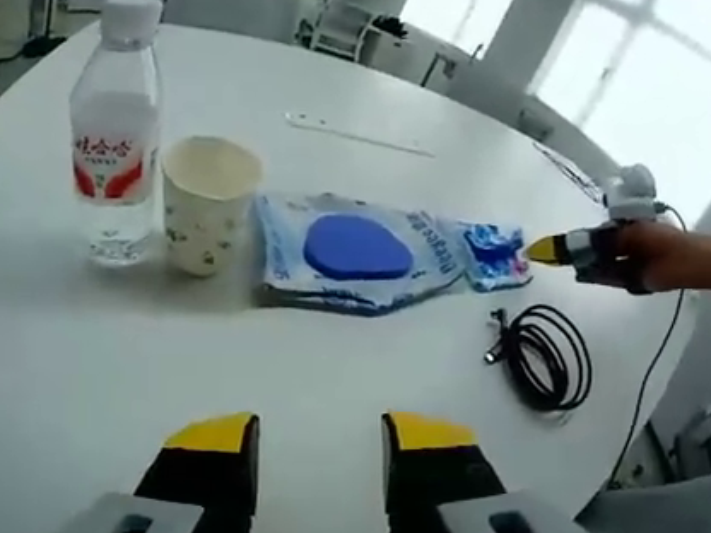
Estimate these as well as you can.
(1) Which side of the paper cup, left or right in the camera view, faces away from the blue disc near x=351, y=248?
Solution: left
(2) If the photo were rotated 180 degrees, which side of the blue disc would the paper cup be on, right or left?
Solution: right
